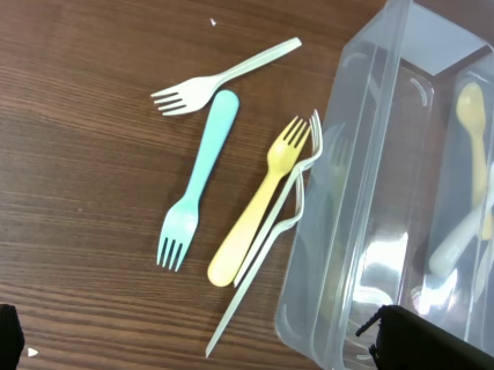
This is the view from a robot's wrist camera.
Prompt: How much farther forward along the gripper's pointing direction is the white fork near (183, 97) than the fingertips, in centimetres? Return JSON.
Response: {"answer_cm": 25}

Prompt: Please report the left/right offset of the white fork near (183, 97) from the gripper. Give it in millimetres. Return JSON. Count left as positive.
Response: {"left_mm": 14}

